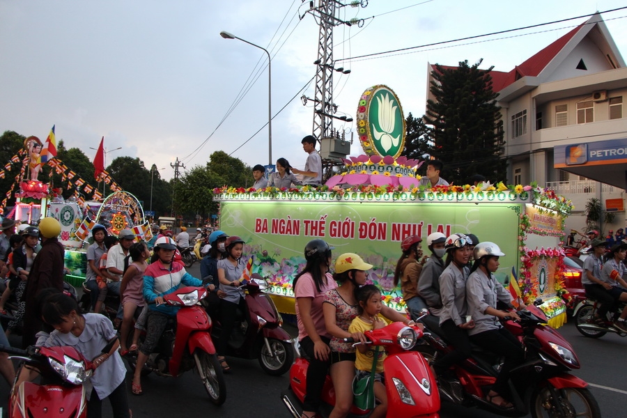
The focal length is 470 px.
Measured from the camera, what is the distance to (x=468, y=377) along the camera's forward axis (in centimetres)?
422

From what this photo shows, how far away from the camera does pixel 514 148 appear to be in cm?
2784

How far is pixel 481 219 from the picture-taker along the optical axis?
701cm

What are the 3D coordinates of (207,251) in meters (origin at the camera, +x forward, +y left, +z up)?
(6.42, 1.45, -0.57)

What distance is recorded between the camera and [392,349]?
10.2 feet

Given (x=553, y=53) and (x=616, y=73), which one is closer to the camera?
(x=616, y=73)

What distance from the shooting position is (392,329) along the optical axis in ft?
9.92

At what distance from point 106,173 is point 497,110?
70.4ft

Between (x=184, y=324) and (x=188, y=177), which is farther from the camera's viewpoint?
(x=188, y=177)

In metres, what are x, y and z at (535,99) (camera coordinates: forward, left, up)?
(26.28, -12.37, 6.08)

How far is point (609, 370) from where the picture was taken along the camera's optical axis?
237 inches

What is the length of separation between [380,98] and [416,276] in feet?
17.8

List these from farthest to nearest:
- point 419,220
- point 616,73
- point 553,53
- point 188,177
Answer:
point 188,177, point 553,53, point 616,73, point 419,220

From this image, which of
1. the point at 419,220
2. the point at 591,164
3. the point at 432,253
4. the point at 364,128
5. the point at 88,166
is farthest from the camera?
the point at 88,166

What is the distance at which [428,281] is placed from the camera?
518 cm

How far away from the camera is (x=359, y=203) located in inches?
323

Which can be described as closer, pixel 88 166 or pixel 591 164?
pixel 591 164

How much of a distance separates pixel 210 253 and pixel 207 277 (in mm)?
1232

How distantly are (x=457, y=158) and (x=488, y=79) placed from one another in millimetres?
4798

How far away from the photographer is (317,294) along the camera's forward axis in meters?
3.53

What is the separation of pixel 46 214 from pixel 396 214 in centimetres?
1752

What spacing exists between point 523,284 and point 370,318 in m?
4.27

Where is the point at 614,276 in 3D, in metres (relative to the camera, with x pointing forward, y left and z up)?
(7.40, -4.72, -1.06)
